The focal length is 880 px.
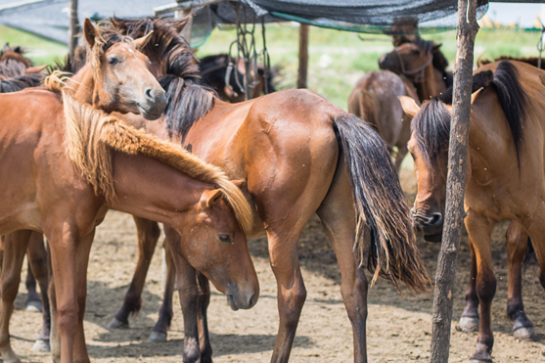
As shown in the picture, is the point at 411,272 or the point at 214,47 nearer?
the point at 411,272

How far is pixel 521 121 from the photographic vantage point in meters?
5.93

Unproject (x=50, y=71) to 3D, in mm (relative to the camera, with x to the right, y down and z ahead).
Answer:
(-1726, -856, 6707)

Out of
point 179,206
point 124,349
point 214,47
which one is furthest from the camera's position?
point 214,47

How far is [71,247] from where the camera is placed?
5.10 metres

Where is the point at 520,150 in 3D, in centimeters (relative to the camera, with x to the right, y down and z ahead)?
(154, -20, 590)

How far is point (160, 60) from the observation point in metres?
6.16

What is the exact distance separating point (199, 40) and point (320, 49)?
23768 mm

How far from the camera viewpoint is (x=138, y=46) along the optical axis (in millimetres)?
5821

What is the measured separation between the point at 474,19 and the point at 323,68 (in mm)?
20600

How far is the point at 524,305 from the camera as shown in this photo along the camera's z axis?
7532mm

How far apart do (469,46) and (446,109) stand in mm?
572

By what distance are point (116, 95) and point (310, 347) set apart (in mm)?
2313

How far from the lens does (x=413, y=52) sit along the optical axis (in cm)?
1071

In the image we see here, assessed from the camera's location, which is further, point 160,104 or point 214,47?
point 214,47

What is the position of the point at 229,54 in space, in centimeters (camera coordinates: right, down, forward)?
(-45, -131, 910)

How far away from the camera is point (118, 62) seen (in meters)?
5.64

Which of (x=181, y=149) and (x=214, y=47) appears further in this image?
(x=214, y=47)

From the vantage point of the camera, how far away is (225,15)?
9462 millimetres

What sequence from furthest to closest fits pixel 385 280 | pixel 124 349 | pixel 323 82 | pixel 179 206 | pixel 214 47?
pixel 214 47
pixel 323 82
pixel 385 280
pixel 124 349
pixel 179 206

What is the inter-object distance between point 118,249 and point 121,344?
3303 millimetres

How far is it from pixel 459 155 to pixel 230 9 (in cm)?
463

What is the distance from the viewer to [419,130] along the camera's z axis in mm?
5707
